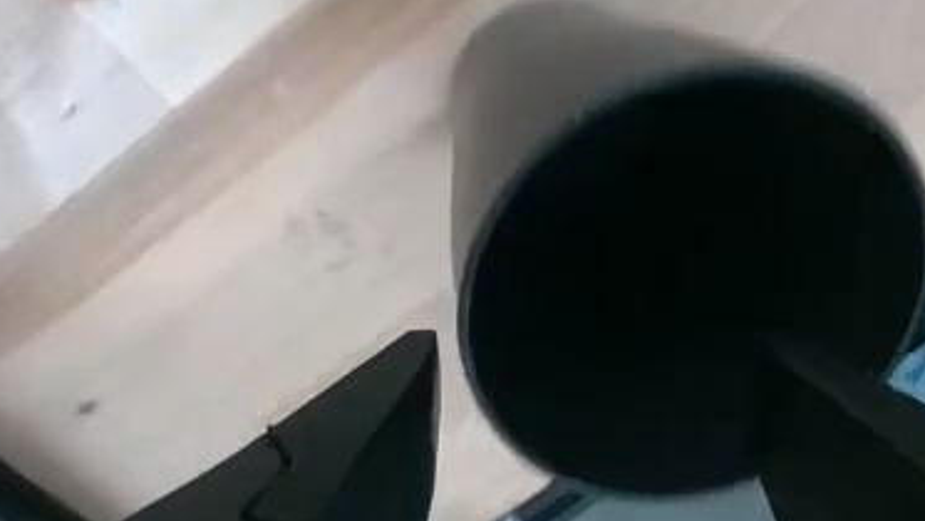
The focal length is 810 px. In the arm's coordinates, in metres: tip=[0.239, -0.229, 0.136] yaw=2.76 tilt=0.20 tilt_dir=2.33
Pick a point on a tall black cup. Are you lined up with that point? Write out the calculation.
Tall black cup: pixel (678, 261)
Where the gripper would land: (471, 97)
Gap right in the picture ≈ 0.039 m
Gap up in the picture ≈ -0.022 m
Picture right, in the arm's axes = (cos(yaw), sin(yaw)) = (cos(2.76), sin(2.76)) = (-0.928, 0.372)
Picture up, in the arm's axes = (-sin(yaw), cos(yaw)) = (-0.372, -0.928)
Move = gap right * picture right + gap up * picture up = 0.039 * (-0.928, 0.372) + (-0.022) * (-0.372, -0.928) = (-0.028, 0.035) m
New position = tip + move = (0.239, -0.229) + (-0.028, 0.035) = (0.211, -0.194) m
Distance to move = sqrt((-0.028)^2 + 0.035^2) = 0.045 m
Lined up (within 0.02 m)? 0.045 >= 0.02, so no
